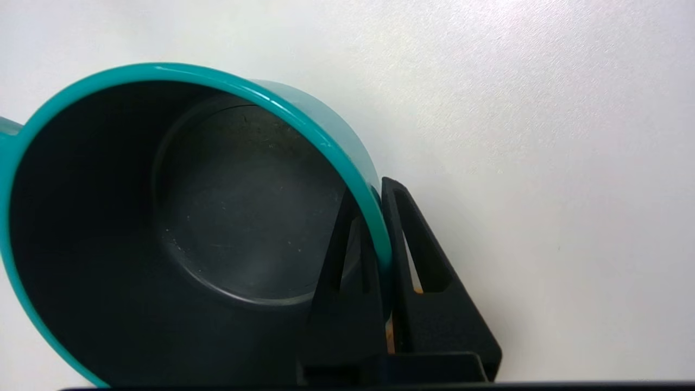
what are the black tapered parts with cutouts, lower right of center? Gripper fingers
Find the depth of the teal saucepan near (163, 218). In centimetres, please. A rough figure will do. 11
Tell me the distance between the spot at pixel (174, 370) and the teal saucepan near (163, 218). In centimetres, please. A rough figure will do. 5
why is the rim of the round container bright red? The rim isn't red, it's teal.
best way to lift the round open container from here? Pinch its wall firmly at the rim, one side in and one side out, and lift slowly so it doesn't tip.
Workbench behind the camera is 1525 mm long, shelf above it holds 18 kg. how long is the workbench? 1525 mm
